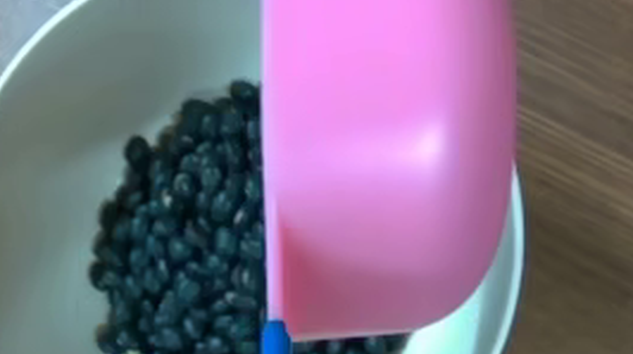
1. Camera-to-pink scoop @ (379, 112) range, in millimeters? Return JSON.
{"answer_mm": 109}
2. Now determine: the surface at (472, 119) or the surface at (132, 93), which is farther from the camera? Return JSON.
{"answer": "surface at (132, 93)"}
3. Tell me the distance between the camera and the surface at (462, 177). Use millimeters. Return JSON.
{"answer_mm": 111}
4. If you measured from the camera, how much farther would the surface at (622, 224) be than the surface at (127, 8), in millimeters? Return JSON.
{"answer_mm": 52}
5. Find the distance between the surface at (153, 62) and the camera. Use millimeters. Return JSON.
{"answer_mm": 268}
